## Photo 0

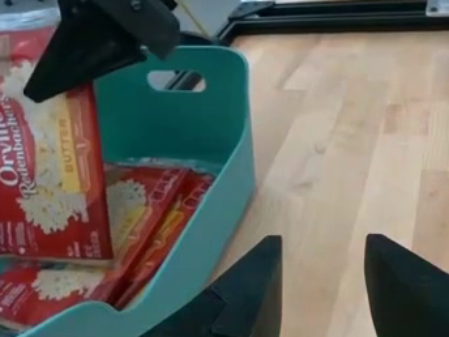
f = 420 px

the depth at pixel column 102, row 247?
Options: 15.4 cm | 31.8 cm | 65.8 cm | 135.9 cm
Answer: 31.8 cm
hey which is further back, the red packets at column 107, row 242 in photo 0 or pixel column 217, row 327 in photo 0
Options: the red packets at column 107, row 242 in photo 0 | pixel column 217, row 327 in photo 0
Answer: the red packets at column 107, row 242 in photo 0
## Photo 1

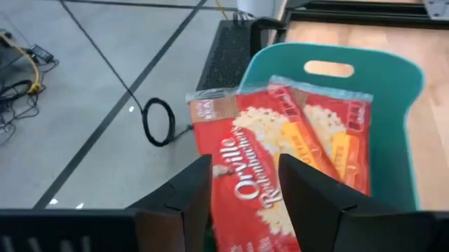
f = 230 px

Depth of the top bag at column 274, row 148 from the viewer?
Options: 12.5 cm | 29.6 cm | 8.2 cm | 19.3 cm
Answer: 19.3 cm
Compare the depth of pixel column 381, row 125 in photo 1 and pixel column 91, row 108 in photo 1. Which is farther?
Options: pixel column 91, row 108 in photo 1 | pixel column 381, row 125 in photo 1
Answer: pixel column 91, row 108 in photo 1
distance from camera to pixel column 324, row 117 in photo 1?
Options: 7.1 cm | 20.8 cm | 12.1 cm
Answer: 20.8 cm
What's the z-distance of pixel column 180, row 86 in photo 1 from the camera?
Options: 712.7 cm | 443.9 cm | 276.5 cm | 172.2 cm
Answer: 172.2 cm
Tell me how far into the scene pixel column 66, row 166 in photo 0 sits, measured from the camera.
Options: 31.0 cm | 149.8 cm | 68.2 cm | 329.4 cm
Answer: 31.0 cm
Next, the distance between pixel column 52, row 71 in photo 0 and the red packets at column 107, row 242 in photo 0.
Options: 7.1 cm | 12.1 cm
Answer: 12.1 cm
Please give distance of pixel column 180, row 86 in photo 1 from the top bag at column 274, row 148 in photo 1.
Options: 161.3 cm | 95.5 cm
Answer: 161.3 cm
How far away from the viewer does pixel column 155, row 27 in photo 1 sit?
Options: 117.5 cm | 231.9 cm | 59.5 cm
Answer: 231.9 cm
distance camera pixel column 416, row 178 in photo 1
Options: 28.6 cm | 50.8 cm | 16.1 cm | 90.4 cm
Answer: 28.6 cm
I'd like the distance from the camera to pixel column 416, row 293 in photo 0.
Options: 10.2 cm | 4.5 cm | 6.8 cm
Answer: 6.8 cm
